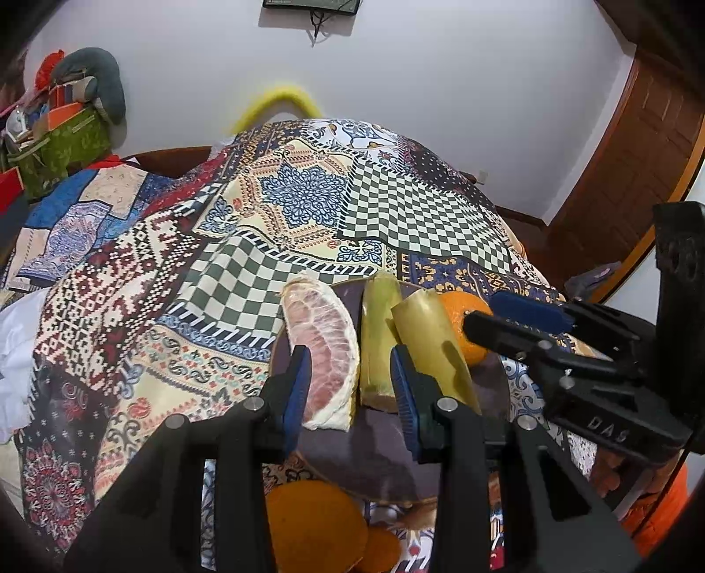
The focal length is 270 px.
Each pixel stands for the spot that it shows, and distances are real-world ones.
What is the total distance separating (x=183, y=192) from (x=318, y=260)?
28.5 cm

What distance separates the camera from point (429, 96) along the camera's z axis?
1091mm

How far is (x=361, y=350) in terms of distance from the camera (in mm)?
189

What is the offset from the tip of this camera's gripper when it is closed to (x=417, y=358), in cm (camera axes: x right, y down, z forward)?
(4.1, 1.2, 3.5)

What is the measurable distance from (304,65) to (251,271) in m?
1.18

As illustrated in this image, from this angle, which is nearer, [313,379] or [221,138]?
[313,379]

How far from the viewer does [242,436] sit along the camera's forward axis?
61 millimetres

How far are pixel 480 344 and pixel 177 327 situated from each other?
19.8 centimetres

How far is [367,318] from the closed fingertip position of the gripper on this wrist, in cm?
7.4

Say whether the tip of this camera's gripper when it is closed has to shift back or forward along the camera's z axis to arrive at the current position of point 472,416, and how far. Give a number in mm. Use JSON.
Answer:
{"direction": "back", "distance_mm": 61}

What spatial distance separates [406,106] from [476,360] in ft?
4.42

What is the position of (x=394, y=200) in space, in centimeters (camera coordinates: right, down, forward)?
(6.1, -12.5, 38.9)

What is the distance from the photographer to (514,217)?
1.83 metres

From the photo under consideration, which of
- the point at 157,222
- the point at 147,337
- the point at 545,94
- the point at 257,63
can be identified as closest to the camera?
the point at 147,337

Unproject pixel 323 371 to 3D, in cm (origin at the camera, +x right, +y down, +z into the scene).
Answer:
(-1.9, 5.7, 17.1)

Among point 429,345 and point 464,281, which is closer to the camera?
point 429,345

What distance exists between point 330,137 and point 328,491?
0.48 metres

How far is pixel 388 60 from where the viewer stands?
3.039 ft

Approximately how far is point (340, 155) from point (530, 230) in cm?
204.1

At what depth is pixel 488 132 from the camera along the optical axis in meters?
1.26

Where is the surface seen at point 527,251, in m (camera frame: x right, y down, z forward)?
(1.219, -0.227, 1.615)

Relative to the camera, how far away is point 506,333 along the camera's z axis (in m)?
0.12

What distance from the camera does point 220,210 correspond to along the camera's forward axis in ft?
0.92

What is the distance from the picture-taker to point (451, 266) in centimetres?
31.6

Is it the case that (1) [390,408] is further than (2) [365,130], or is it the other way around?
(2) [365,130]

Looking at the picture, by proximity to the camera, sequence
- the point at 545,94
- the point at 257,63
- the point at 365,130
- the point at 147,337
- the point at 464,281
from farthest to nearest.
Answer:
1. the point at 545,94
2. the point at 257,63
3. the point at 365,130
4. the point at 464,281
5. the point at 147,337

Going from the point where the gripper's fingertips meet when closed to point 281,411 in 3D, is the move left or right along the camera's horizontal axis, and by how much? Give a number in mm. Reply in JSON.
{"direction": "left", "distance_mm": 22}
